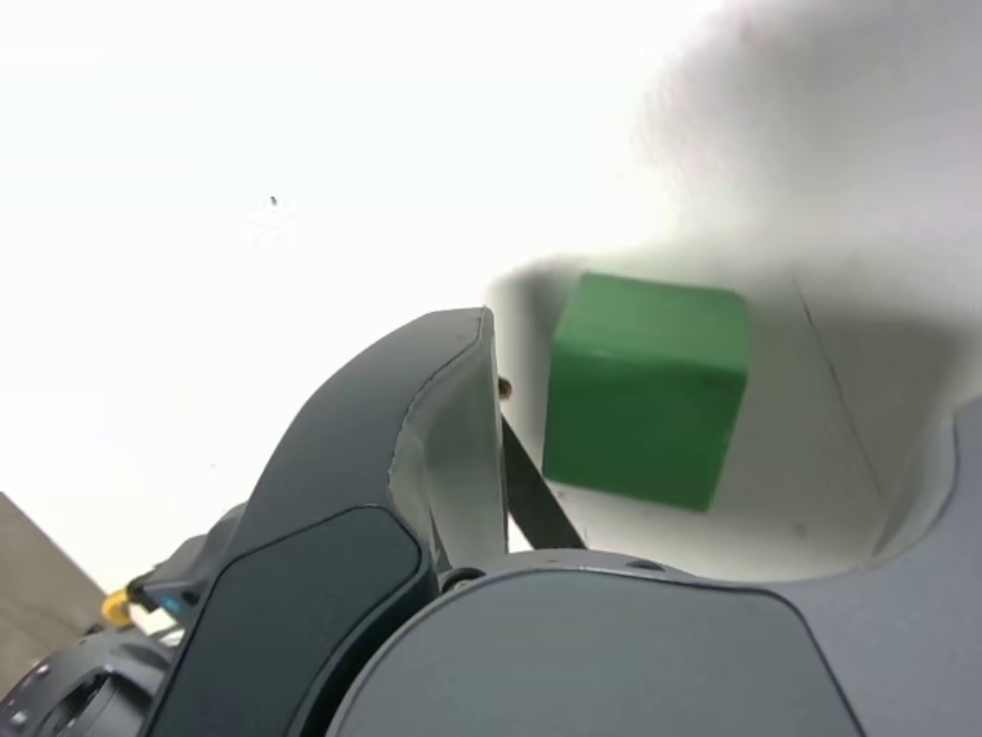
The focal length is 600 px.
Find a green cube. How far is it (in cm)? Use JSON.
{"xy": [649, 356], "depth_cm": 12.4}
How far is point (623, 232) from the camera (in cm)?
15.0
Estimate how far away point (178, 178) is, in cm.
18.0
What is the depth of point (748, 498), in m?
0.18
